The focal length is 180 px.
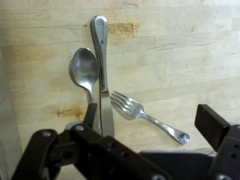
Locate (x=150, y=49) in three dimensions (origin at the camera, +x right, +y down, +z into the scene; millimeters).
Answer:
(52, -71, 322)

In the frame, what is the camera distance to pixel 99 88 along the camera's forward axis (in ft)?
1.002

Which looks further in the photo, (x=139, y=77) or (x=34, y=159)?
(x=139, y=77)

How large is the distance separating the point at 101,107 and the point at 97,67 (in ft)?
0.231

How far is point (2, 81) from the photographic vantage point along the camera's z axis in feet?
0.622

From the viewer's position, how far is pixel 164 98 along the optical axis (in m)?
0.352

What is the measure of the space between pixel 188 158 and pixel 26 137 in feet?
0.873

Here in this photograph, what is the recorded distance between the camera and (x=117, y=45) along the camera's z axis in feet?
0.991

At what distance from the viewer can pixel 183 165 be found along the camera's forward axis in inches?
3.45

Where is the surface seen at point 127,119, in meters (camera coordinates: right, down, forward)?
(0.013, 0.055, 0.336)

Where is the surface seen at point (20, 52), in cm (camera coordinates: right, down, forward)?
(-14.4, -5.3, 25.8)

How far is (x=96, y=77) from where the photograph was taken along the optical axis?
295 millimetres

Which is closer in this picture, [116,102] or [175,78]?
[116,102]

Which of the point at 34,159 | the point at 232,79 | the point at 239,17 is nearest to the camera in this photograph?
the point at 34,159

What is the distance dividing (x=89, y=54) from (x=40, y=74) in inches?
3.18

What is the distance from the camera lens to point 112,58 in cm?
30.4

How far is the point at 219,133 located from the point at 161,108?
22.5cm

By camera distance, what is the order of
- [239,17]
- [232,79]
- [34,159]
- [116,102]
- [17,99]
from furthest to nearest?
[232,79] → [239,17] → [116,102] → [17,99] → [34,159]

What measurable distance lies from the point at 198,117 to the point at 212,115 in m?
0.022

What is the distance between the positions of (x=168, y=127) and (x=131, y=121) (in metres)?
0.079

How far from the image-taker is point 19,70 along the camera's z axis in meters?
0.262

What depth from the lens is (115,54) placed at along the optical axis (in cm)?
30.4

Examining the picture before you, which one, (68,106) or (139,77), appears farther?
(139,77)
